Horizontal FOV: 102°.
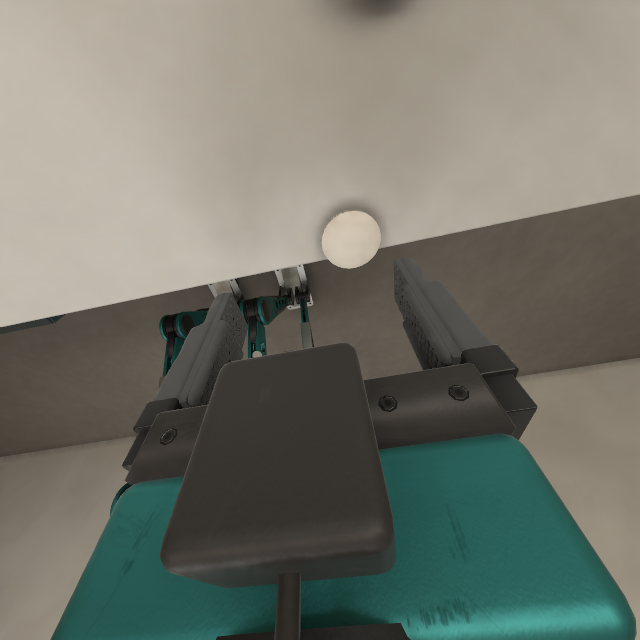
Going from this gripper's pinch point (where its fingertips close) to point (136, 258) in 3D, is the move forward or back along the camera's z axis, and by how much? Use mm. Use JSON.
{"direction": "forward", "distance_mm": 35}

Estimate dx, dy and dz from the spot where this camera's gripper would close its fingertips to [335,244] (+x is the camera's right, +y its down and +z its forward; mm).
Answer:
(14, -38, 23)

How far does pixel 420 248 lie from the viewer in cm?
100.0

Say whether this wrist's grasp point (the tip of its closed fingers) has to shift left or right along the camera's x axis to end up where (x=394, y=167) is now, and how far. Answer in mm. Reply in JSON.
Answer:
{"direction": "right", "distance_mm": 50}

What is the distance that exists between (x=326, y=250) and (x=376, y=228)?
3.7cm

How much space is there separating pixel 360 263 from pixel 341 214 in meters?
0.038

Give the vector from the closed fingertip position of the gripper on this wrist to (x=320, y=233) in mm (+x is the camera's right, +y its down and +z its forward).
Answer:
(3, -48, 30)

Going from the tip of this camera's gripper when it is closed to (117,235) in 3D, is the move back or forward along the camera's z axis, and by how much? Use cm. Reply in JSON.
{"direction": "forward", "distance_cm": 2.4}

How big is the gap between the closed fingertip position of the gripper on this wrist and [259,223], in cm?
7.0

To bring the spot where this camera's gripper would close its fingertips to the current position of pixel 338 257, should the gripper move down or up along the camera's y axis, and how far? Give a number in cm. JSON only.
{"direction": "up", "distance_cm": 3.0}

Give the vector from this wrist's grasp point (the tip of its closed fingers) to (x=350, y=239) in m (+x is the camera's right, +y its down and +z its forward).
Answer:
(0.024, -0.041, 0.021)

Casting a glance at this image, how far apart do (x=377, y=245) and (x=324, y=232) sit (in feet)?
0.129

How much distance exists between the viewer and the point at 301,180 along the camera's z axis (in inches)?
6.50

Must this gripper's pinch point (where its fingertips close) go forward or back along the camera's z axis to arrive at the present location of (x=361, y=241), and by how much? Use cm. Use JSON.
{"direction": "forward", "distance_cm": 2.2}

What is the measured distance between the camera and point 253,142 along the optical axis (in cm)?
15.2

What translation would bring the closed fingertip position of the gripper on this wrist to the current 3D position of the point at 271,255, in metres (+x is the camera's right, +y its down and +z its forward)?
(-0.034, -0.034, 0.038)

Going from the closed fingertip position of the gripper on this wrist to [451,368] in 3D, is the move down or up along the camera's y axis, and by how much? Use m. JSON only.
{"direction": "down", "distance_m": 0.028}

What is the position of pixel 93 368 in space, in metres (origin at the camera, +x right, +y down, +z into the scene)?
(-1.168, 0.250, 1.335)

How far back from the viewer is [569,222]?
37.86 inches

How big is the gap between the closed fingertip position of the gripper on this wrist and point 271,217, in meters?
0.067
